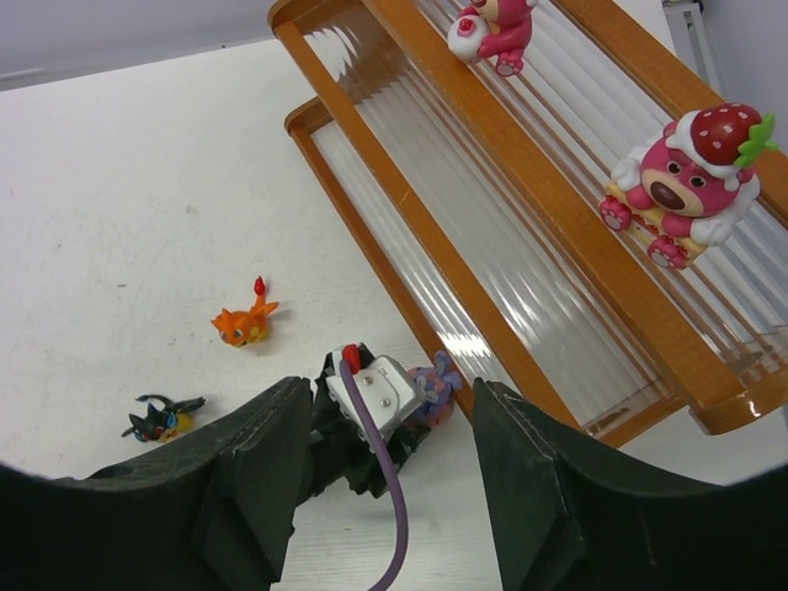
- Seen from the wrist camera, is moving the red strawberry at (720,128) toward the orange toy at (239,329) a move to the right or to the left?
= left
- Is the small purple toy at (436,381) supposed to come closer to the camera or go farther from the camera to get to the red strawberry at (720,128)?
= closer
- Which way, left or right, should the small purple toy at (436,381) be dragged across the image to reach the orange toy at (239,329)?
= left
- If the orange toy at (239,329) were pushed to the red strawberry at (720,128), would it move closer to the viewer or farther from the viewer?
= closer
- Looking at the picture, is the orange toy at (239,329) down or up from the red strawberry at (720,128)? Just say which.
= down
